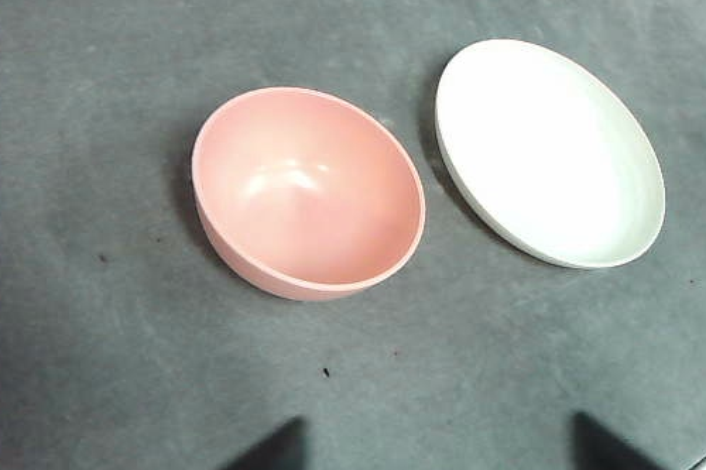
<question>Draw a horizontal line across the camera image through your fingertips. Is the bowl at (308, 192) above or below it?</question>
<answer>The bowl at (308, 192) appears above the fingertips in the camera image.</answer>
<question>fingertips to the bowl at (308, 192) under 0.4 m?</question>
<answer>yes</answer>
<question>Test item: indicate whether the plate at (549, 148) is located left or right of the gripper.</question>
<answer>The side of the gripper that the plate is on is the right.</answer>
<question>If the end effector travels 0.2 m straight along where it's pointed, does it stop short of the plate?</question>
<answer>yes</answer>
